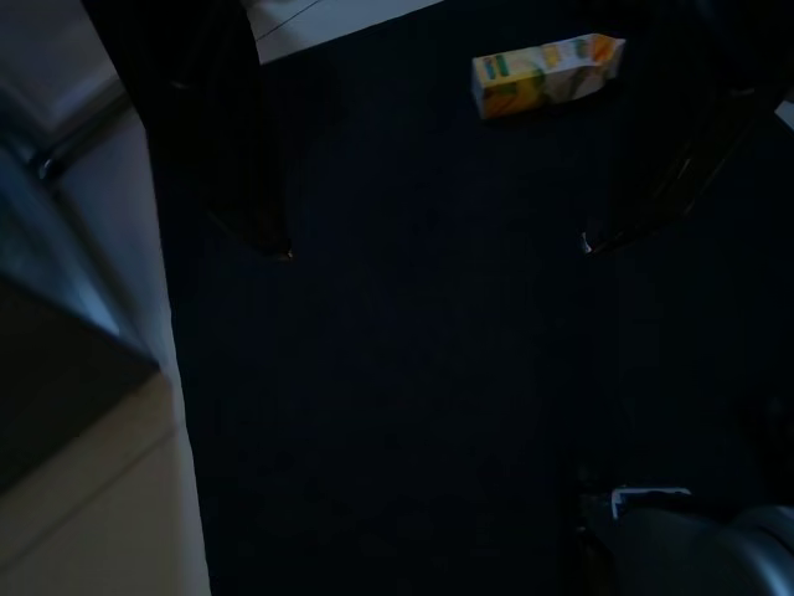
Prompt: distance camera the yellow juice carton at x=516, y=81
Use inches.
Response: About 28.5in from the camera.

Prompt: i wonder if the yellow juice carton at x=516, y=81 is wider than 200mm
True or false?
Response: false

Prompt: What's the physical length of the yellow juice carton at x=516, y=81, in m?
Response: Probably 0.215m.

